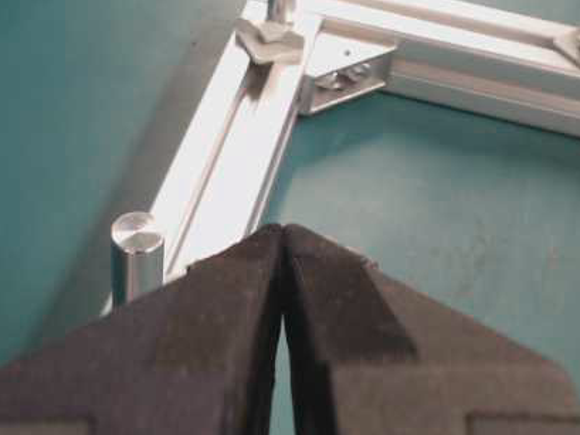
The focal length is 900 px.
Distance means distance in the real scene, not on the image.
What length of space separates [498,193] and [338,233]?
6.5 centimetres

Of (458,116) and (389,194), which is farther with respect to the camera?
(458,116)

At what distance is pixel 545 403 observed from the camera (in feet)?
0.240

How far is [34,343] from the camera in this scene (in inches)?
10.41

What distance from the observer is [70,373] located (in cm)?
7.9

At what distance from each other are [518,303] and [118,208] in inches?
5.39

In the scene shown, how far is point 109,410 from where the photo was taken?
73 mm

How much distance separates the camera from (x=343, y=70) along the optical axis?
1.132 feet

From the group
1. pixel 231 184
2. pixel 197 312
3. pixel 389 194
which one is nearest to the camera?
pixel 197 312

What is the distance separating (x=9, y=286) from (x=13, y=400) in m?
0.213

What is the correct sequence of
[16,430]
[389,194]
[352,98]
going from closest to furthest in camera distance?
[16,430] < [389,194] < [352,98]

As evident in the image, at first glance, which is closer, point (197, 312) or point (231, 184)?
point (197, 312)

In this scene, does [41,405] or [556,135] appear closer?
[41,405]

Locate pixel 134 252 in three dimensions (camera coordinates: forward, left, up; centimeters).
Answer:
(19.1, 3.3, -0.8)

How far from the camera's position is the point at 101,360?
83 millimetres

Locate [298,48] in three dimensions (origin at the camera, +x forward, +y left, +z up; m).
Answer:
(0.336, -0.003, 0.063)

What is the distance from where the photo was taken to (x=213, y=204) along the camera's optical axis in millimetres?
292

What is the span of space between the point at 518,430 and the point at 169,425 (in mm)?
27

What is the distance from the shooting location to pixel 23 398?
0.075 metres

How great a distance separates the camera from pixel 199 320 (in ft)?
0.308

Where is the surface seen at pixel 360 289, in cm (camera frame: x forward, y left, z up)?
(10.6, -0.8, -0.8)

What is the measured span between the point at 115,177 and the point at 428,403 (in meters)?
0.253
